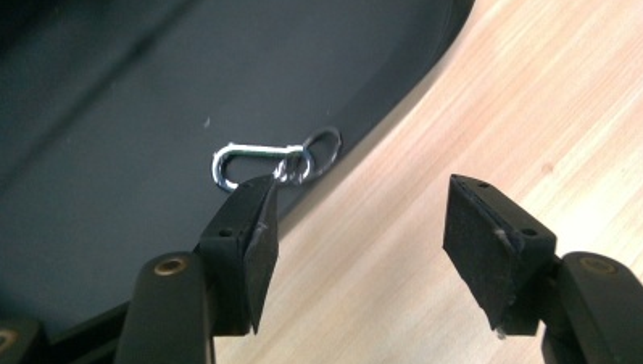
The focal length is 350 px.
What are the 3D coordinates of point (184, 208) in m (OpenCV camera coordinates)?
(-0.065, 0.013, 0.168)

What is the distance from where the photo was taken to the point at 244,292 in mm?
71

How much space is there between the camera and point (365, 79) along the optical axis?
6.96 inches

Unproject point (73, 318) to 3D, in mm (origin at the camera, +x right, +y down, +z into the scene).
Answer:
(-115, 63, 164)

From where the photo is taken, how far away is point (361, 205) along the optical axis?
0.569ft

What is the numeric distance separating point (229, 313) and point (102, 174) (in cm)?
13.2

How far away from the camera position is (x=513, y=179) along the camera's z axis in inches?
7.03

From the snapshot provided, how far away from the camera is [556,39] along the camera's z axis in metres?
0.183

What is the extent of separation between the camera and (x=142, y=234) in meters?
0.167

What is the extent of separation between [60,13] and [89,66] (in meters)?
0.030

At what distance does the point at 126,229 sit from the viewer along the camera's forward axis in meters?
0.167

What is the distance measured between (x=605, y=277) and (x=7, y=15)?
0.241 m

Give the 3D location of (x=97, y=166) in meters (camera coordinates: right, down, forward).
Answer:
(-0.107, -0.007, 0.168)

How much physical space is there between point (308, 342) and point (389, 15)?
16.9 centimetres

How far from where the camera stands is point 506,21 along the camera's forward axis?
0.182 meters

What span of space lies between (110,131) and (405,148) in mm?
144

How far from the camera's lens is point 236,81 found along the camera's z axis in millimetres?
173

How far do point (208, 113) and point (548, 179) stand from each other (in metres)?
0.177
